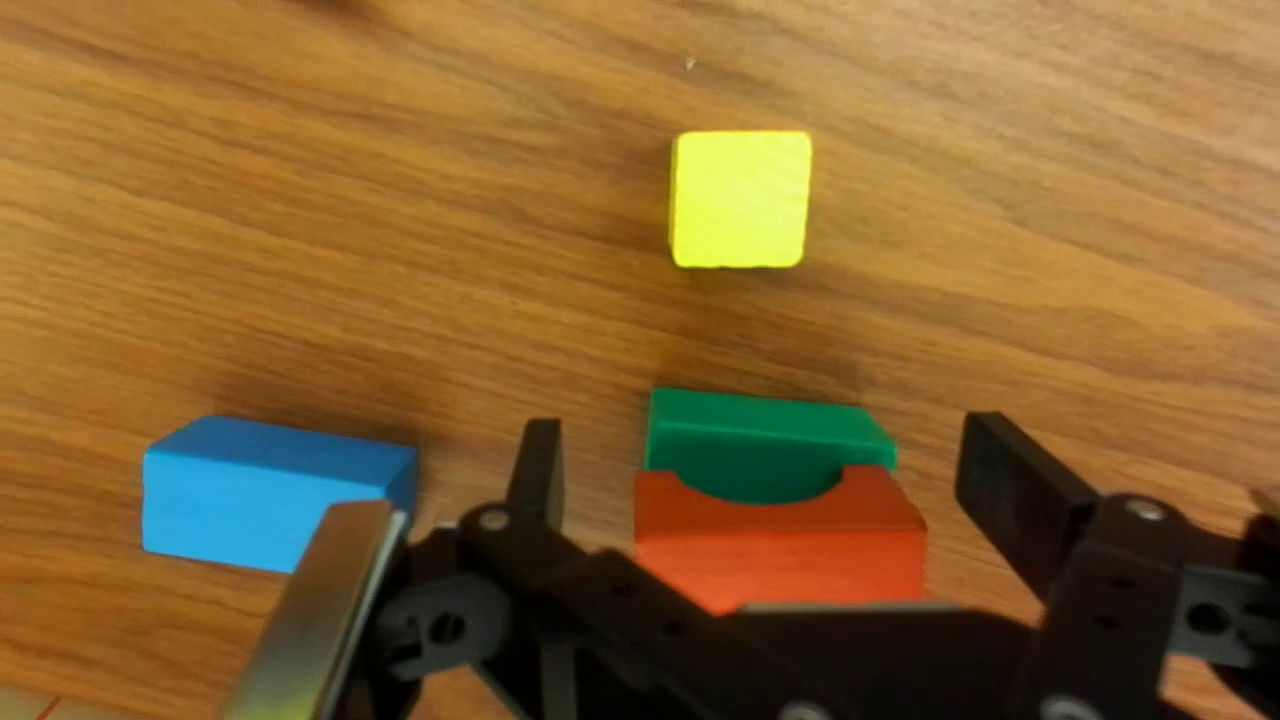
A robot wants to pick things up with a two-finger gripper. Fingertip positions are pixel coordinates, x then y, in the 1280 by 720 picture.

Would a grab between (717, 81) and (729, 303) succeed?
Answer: Yes

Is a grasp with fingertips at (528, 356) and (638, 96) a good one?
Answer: No

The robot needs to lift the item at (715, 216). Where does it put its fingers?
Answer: [[626, 194], [833, 195]]

